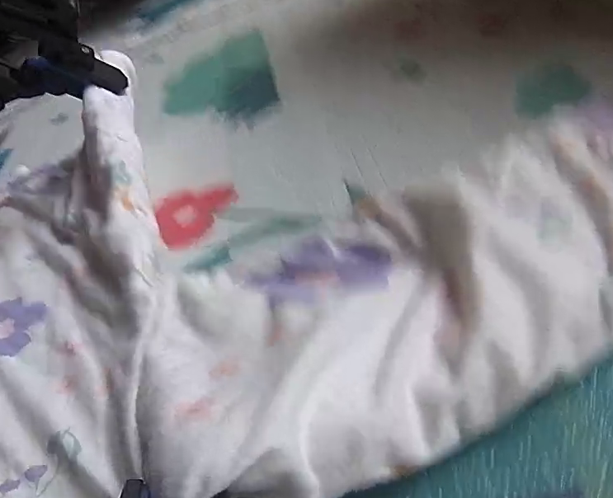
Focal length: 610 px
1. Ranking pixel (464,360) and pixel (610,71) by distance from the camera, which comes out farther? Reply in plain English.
Farther: pixel (610,71)
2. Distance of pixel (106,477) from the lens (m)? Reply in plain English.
Close to 0.168 m.
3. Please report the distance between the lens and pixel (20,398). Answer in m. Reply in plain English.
Depth: 0.210 m.
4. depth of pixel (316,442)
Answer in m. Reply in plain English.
I'd say 0.155 m.
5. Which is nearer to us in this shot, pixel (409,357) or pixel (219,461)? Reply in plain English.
Pixel (219,461) sits closer.
